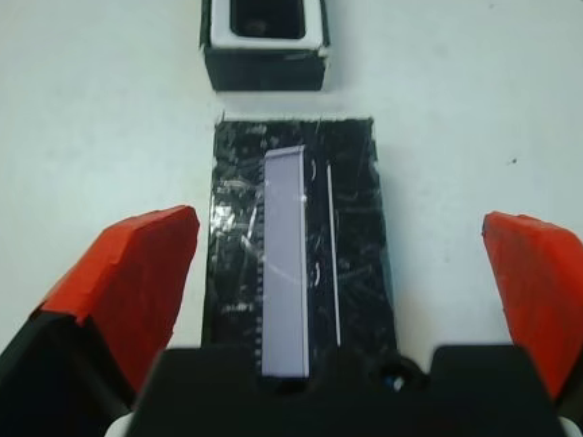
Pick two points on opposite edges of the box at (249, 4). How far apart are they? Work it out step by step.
Actual size: about 4.9 cm
Edge pixels: (203, 4), (324, 4)
Apparent size = 324 - 203 = 121 px
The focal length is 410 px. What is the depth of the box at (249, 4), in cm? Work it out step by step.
Distance from the camera = focal length * actual size / apparent size = 410 * 4.9 / 121 = 16.6 cm
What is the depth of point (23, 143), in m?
0.16
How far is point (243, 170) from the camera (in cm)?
14.4
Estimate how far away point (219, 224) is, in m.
0.14
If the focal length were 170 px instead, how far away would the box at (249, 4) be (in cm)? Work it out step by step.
Distance from the camera = focal length * actual size / apparent size = 170 * 4.9 / 121 = 6.9 cm
